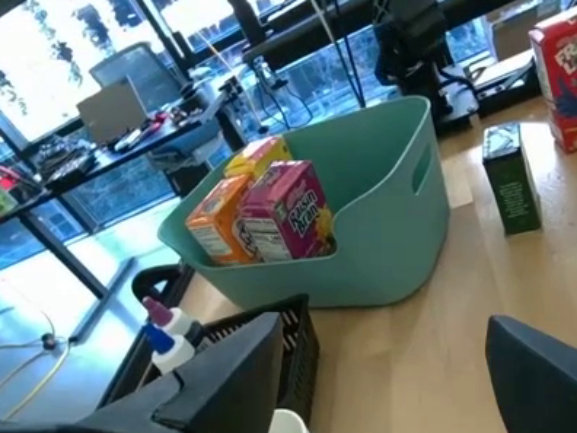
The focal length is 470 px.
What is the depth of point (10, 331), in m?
3.129
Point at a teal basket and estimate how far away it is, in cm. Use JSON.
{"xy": [369, 147], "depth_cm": 50.4}
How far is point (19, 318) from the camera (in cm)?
324.4
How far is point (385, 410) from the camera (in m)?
0.338
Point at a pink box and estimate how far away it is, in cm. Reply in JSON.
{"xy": [284, 213], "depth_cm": 41.7}
